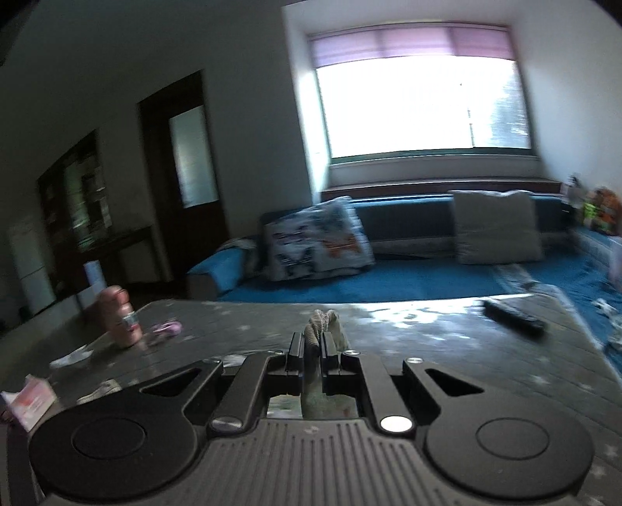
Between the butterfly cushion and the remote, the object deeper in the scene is the butterfly cushion.
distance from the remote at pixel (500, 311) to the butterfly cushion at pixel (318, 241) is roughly 136.1 cm
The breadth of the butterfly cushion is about 63.4 cm.
